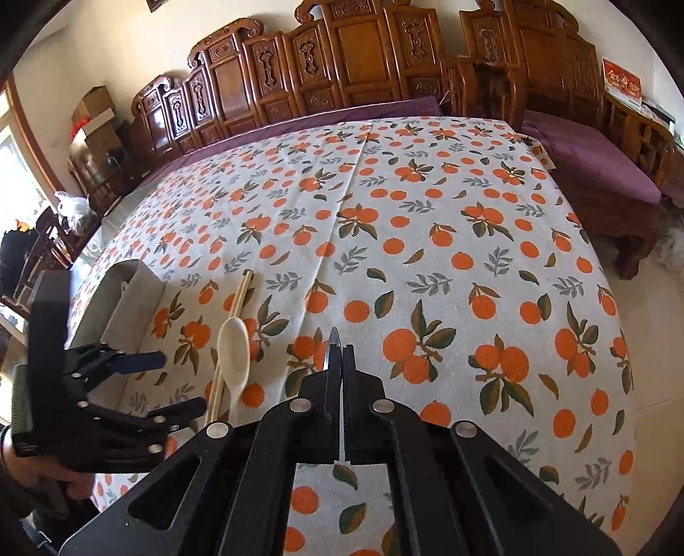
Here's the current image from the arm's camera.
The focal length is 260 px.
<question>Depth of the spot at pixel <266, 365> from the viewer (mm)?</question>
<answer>203 millimeters.</answer>
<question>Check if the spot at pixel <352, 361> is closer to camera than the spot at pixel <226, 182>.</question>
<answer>Yes.</answer>
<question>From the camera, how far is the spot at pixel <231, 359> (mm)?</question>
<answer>206 millimeters.</answer>
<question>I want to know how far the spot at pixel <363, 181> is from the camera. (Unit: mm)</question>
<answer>333 millimeters.</answer>
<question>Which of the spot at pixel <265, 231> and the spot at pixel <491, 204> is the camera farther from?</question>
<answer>The spot at pixel <265, 231>.</answer>
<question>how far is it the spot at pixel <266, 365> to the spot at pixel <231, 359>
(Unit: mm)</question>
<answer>32 millimeters.</answer>
